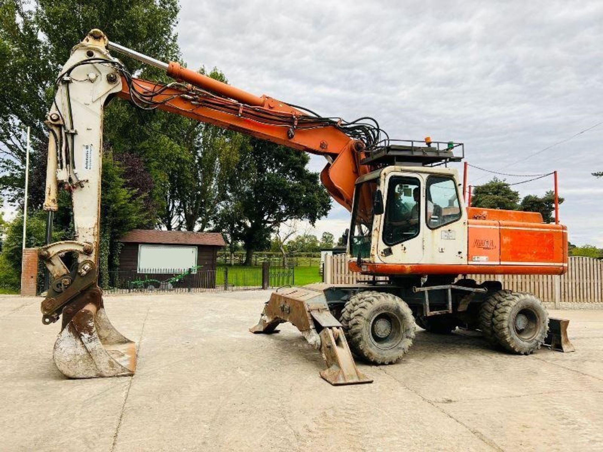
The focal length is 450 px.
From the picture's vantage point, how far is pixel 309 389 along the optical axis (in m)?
5.09

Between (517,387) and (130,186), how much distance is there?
71.7 feet

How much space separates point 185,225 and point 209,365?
3239cm

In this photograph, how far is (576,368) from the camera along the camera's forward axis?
6293mm

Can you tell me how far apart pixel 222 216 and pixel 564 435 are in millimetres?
35927

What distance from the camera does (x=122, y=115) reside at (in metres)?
24.1

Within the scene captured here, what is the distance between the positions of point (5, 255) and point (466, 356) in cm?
1703

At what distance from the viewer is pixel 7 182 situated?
83.0 ft

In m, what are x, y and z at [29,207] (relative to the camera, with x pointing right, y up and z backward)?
(-12.91, 0.89, -21.48)

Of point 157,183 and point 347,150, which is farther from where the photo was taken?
point 157,183

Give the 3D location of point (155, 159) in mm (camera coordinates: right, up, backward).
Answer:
(-9047, 4130, -27984)

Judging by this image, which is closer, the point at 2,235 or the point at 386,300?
the point at 386,300

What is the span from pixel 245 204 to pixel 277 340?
3250 cm

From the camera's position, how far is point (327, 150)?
7.52 metres

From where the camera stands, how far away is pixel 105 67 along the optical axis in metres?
6.31

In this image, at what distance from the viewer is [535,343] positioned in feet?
23.7

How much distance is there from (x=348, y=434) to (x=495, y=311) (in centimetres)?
430

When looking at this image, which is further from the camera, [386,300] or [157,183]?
[157,183]

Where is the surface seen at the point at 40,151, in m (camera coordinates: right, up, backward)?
(-12.29, 3.53, -21.33)

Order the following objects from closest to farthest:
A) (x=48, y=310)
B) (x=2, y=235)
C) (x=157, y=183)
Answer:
(x=48, y=310)
(x=2, y=235)
(x=157, y=183)

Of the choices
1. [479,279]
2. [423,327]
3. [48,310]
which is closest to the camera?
[48,310]

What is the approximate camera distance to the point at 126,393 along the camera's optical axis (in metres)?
4.77

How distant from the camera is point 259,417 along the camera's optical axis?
4195 mm
